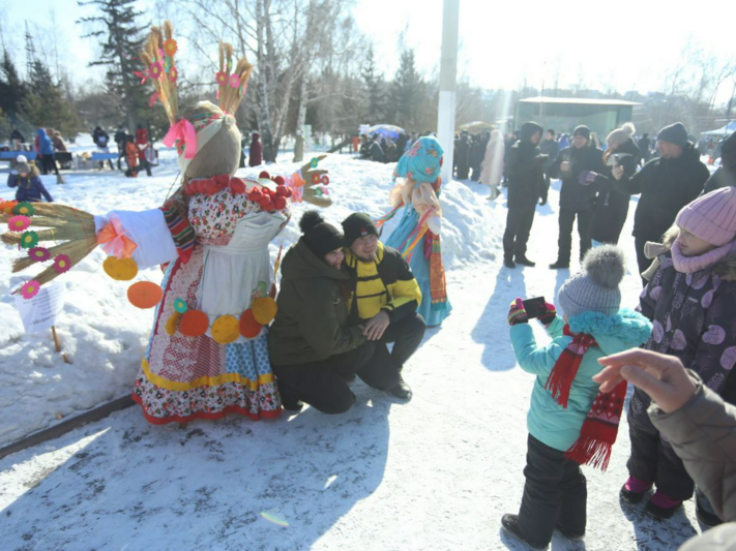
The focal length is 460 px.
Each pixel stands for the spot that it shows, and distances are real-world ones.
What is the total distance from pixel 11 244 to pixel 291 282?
1.28 metres

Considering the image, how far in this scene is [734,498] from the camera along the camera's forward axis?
1001 mm

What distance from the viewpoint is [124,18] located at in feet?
76.5

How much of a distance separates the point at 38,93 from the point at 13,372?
30.4 meters

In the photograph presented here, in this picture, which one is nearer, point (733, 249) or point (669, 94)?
point (733, 249)

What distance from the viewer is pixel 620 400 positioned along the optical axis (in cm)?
176

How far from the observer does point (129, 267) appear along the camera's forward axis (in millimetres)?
2273

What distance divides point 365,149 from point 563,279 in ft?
43.3

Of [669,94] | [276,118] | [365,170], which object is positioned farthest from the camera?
[669,94]

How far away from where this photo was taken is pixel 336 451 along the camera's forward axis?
8.36 feet

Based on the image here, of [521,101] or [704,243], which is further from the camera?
[521,101]

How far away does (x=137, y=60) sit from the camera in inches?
910

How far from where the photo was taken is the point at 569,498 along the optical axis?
6.38 ft

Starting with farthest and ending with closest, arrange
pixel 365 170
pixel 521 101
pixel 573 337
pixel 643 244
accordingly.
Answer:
pixel 521 101, pixel 365 170, pixel 643 244, pixel 573 337

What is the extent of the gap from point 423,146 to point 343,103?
2975cm

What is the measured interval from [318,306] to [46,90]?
29413mm

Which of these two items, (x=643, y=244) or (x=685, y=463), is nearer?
(x=685, y=463)

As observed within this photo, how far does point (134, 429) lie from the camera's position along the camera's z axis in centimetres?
265

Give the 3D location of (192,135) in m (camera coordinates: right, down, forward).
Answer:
(-0.95, -0.75, 2.49)

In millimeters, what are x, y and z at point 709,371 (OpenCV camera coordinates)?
(1534, 432, 2018)

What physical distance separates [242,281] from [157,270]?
1567mm

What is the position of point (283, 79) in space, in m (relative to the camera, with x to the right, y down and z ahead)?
(-3.24, -7.52, 17.60)

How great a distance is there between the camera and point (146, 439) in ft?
8.48
